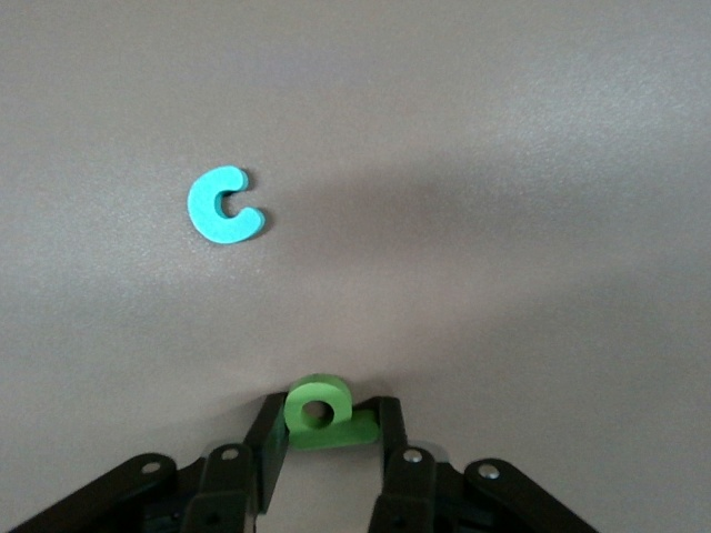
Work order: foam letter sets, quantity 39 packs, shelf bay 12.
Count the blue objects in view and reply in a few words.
One blue object
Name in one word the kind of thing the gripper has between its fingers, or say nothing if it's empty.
Letter
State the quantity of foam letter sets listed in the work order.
The work order lists 39 packs of foam letter sets.
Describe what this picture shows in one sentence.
A black two-fingered gripper holds a green letter-shaped piece above or on a plain grey surface, with a light blue C-shaped piece lying further away.
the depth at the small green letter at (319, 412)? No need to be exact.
0.16 meters.
